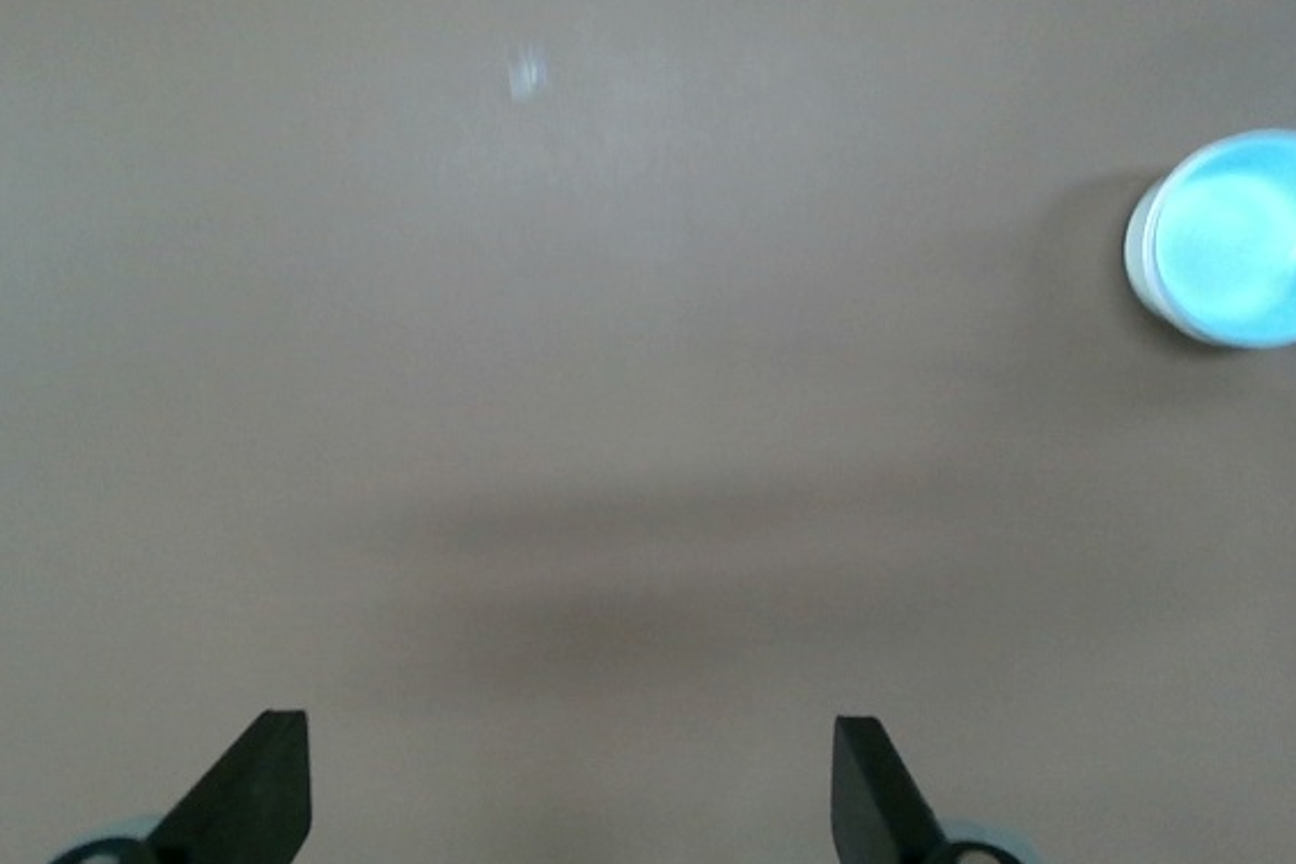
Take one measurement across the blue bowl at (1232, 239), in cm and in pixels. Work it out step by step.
True span ≈ 12.5 cm
Edges: (1240, 136), (1240, 347)
Span in pixels = 347 - 136 = 211 px
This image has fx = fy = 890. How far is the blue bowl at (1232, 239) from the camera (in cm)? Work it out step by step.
Depth = focal length · true span / span in pixels = 890 · 12.5 / 211 = 52.7 cm
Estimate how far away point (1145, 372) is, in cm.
57.6
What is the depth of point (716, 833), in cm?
62.3
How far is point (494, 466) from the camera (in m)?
0.592
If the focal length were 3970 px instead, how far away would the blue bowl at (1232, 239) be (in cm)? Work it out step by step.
Depth = focal length · true span / span in pixels = 3970 · 12.5 / 211 = 235.2 cm
